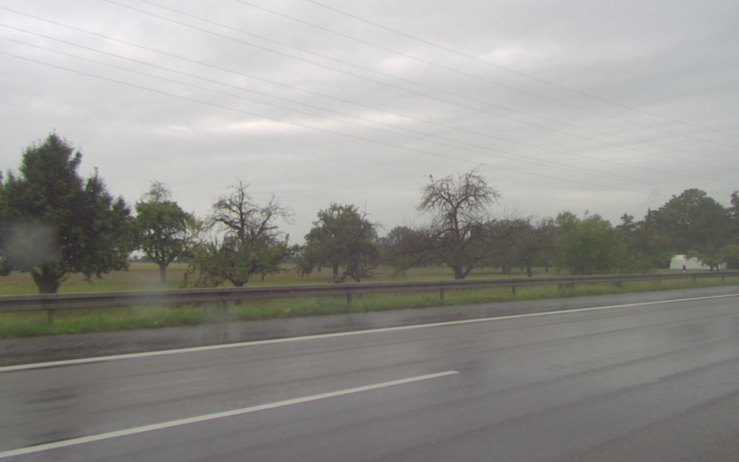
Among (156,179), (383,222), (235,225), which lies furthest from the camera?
(156,179)

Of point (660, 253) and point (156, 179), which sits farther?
point (660, 253)

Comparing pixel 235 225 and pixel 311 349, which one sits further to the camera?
pixel 235 225

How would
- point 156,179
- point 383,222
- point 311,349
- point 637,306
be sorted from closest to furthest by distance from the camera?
point 311,349
point 637,306
point 383,222
point 156,179

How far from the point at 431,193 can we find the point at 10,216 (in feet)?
94.6

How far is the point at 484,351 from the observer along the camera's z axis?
9.38m

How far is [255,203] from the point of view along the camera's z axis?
115ft

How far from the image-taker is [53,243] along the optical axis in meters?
27.9

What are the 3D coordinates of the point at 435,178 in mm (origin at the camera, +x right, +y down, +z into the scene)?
(4951, -3843, 47989)

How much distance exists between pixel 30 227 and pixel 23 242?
59.8 inches

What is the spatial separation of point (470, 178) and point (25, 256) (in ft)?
99.2

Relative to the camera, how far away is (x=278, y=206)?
114 feet

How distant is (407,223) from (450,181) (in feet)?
14.9

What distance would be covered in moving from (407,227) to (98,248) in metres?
26.2

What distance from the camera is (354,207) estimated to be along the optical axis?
69.0 m

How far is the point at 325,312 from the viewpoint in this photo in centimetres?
1592

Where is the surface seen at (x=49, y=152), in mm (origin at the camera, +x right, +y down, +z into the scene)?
(-14629, -3464, 28062)

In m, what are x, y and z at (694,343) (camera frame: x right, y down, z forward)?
(5.24, 1.77, 10.34)

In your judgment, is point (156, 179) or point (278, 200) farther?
point (156, 179)

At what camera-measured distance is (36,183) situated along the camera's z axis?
2737 centimetres

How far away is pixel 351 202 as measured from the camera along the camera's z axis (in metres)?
67.0

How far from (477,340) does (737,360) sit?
377cm

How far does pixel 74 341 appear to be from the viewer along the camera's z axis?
12.2 m
